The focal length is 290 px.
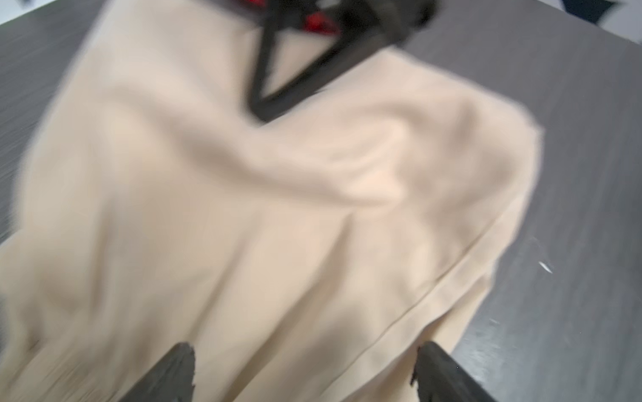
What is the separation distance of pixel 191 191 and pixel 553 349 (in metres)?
0.280

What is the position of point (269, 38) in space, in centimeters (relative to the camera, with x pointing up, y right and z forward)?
(8.1, -2.8, 15.0)

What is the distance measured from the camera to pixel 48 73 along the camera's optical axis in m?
0.304

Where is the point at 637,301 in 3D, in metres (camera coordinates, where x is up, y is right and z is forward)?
(-0.074, 0.249, 0.246)

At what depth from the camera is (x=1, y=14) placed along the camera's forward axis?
34.6 centimetres

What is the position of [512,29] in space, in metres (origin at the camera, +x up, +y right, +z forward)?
(0.214, 0.253, 0.398)

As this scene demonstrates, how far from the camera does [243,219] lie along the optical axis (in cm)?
18.1

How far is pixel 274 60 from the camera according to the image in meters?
0.154

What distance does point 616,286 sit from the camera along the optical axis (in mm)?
249

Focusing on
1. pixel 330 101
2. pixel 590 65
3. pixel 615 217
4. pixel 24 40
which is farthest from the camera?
pixel 590 65

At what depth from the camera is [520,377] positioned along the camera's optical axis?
0.698 ft

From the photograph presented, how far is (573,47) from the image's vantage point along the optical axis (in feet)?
1.278

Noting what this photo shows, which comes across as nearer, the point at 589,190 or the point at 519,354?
the point at 519,354

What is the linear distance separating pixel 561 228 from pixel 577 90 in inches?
7.35

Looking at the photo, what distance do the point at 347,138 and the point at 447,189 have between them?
0.230 feet

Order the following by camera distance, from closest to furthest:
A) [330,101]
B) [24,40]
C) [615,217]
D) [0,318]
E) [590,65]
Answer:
[330,101]
[0,318]
[615,217]
[24,40]
[590,65]

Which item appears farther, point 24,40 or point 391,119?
point 24,40

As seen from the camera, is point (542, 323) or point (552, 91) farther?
point (552, 91)

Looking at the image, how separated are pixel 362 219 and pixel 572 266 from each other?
0.199 m

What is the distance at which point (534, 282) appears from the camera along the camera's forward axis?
0.244m

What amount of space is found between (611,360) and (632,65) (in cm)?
35.6

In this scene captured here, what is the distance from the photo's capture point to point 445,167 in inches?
7.02

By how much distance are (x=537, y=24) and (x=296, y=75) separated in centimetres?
43.2
